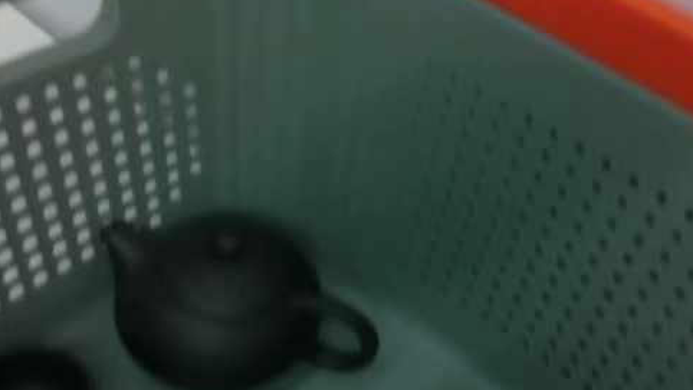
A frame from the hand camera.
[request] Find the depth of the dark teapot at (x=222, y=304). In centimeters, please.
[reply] 32.6 cm
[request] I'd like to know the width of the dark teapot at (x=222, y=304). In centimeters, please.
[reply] 7.9 cm
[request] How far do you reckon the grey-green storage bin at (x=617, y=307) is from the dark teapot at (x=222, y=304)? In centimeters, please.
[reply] 14.5 cm
